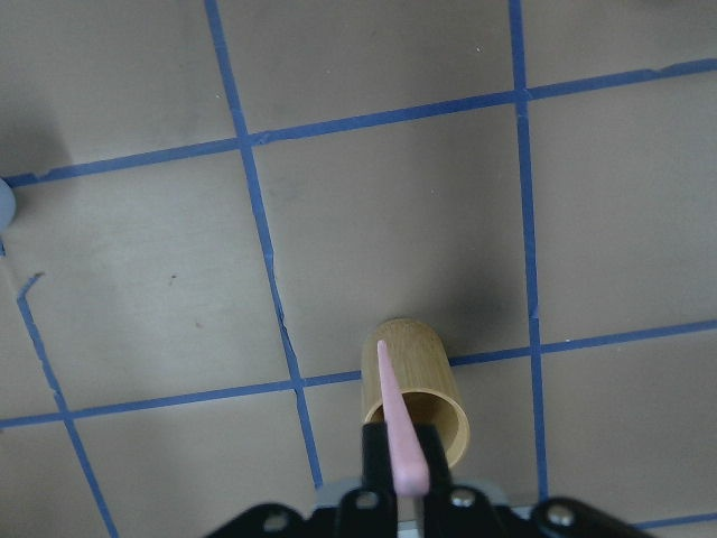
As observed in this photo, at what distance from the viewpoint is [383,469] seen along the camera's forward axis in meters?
0.130

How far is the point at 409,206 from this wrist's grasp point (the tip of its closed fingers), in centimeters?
32.5

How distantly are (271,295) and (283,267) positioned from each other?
0.101 feet

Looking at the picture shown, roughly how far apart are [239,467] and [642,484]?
1.424ft

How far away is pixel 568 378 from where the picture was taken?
0.518 metres

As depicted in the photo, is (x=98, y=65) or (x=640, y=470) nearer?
(x=98, y=65)

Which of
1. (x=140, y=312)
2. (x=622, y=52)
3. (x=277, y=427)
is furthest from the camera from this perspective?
(x=277, y=427)

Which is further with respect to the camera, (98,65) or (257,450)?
(257,450)

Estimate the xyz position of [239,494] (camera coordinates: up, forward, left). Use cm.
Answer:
(-24.6, 56.8, 13.3)

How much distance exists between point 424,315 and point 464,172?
139mm

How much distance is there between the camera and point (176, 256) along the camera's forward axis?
48.0cm

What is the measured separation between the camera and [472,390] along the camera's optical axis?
52.3 cm

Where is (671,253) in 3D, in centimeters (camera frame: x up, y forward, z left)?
(1.4, 47.6, -28.4)

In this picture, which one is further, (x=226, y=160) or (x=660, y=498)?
(x=660, y=498)

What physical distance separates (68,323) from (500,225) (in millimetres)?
420

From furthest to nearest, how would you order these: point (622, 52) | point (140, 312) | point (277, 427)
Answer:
point (277, 427) > point (140, 312) > point (622, 52)

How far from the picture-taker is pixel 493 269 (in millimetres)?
482

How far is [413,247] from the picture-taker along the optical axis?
476 millimetres

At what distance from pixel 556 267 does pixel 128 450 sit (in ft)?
1.553

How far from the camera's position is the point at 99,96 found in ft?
1.428

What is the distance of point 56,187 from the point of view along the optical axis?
0.461 metres

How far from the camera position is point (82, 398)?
0.532m

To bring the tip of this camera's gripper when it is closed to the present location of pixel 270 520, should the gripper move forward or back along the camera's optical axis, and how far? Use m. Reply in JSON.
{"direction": "back", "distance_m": 0.056}

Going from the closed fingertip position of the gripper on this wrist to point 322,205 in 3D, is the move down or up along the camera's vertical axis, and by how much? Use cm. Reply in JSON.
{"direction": "up", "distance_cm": 11.4}

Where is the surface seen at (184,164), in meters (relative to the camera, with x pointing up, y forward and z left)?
(0.091, 0.453, 0.153)

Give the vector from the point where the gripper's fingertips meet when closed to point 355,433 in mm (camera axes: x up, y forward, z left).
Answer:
(-113, 381, 17)

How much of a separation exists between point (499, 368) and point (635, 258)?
162 mm
